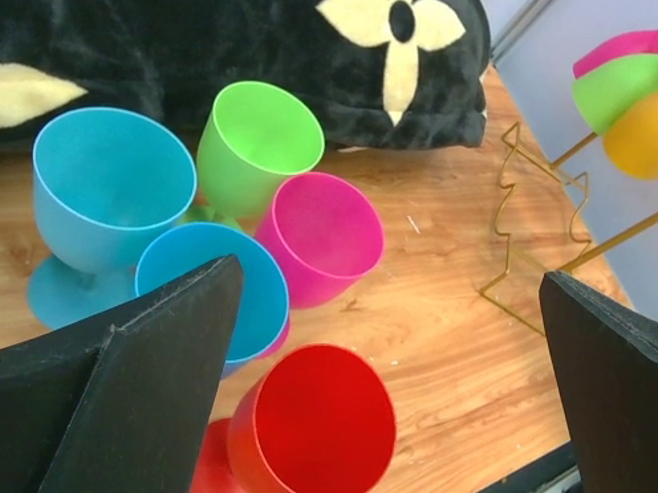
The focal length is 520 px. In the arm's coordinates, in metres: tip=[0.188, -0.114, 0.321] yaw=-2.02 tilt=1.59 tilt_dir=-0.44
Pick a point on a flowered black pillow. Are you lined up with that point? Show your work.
Flowered black pillow: pixel (142, 0)
Spot straight below the gripper: (157, 490)
Error right in the picture ≈ -0.126 m
Error up in the picture ≈ 0.250 m
Picture right, in the arm's axes = (cos(yaw), sin(yaw)) = (cos(-2.02), sin(-2.02)) = (-0.434, -0.901)
Picture up, in the arm's axes = (-sin(yaw), cos(yaw)) = (0.901, -0.434)
Move = error right * picture right + error up * picture up = -0.126 * (-0.434, -0.901) + 0.250 * (0.901, -0.434) = (0.280, 0.005) m
Target = tip + move = (0.188, -0.114) + (0.280, 0.005) = (0.468, -0.109) m
Length of the move = sqrt(0.280^2 + 0.005^2) = 0.280 m
Lined up (within 0.02 m)? 0.280 >= 0.02, so no
